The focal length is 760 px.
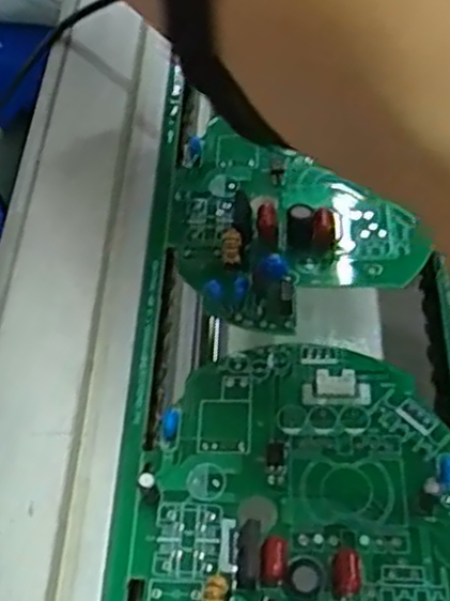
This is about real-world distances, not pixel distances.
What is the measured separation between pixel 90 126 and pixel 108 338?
0.086 metres

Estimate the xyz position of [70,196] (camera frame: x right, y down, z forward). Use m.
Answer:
(-0.051, -0.034, 0.251)

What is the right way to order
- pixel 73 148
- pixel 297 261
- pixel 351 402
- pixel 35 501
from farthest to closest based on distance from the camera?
1. pixel 73 148
2. pixel 297 261
3. pixel 351 402
4. pixel 35 501

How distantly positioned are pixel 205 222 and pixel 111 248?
1.33 inches

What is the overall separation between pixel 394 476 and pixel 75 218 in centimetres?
12.6

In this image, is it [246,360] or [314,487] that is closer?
[314,487]

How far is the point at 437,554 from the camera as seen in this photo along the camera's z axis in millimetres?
187

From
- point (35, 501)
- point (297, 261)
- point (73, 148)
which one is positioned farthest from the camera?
point (73, 148)

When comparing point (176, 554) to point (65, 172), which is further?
point (65, 172)

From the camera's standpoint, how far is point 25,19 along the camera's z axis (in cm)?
73.1

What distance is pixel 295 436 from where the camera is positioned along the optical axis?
0.207 meters

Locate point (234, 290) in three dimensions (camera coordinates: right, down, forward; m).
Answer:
(0.003, -0.003, 0.228)

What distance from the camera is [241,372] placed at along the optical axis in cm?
22.0

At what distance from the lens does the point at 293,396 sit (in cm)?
21.5

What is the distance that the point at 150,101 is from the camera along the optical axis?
0.276 m

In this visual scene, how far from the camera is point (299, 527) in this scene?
0.193m

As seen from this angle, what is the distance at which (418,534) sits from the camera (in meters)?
0.190

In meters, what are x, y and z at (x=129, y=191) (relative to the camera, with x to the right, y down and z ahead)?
(-0.031, -0.036, 0.250)

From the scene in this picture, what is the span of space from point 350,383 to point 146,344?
62 mm

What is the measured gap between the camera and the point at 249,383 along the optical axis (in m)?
0.218

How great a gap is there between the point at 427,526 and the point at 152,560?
69 millimetres

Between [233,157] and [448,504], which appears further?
[233,157]
